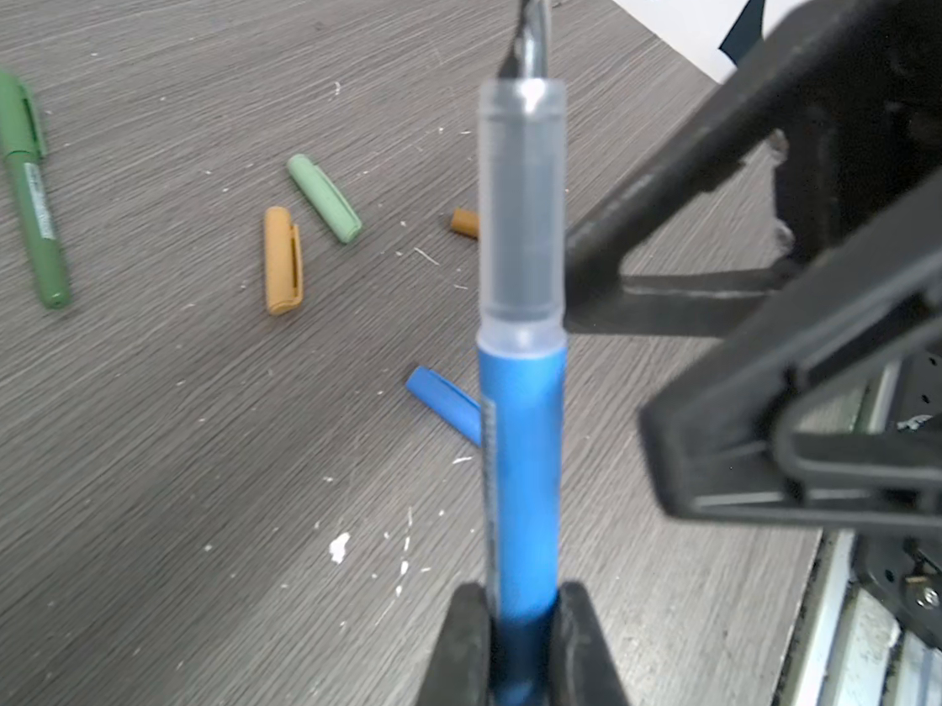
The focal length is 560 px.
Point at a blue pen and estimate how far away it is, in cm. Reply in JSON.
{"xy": [531, 209], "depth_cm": 6.6}
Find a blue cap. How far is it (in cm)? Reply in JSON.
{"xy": [436, 392], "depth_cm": 27.6}
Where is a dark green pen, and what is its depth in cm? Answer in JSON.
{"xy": [20, 133], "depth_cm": 27.5}
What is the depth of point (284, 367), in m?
0.27
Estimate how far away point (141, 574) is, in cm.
21.1
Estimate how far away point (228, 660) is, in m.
0.21
